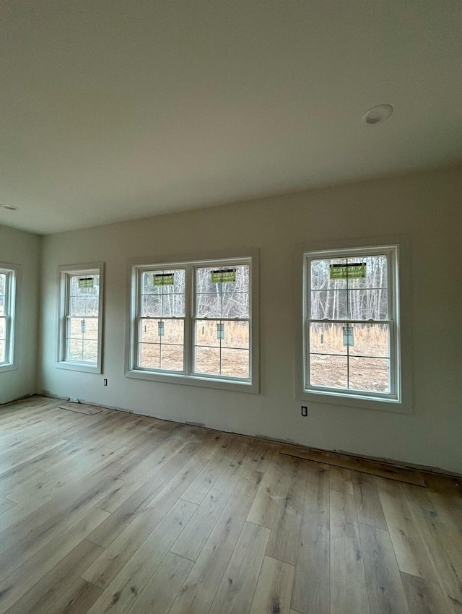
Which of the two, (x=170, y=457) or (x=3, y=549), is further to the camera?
(x=170, y=457)

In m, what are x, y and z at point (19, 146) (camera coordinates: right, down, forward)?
(-1.70, -1.29, 1.96)

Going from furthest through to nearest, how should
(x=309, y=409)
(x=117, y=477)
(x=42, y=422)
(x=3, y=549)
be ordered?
(x=42, y=422)
(x=309, y=409)
(x=117, y=477)
(x=3, y=549)

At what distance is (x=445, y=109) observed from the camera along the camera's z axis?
160cm

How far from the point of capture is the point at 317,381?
2699mm

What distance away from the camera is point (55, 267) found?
13.8ft

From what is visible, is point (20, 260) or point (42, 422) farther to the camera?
point (20, 260)

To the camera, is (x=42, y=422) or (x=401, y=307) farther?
(x=42, y=422)

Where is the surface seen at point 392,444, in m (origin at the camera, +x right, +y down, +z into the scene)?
(1.57, 1.34, 2.38)

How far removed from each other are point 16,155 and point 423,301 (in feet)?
12.7

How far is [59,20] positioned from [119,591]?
2.76m

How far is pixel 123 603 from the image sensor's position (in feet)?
3.90

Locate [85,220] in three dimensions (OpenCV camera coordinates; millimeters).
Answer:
(-2176, -1291, 3646)

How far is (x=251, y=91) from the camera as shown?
1.47 meters

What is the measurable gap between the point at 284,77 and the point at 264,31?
0.88 feet

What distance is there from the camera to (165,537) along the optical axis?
61.6 inches

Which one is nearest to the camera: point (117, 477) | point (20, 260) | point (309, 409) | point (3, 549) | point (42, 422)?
point (3, 549)

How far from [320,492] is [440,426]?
1301 mm

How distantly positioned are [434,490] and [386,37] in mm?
3110

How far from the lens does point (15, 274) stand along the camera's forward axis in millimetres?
4031

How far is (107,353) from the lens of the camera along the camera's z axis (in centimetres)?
370

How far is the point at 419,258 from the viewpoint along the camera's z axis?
2.35m

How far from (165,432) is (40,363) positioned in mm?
2953
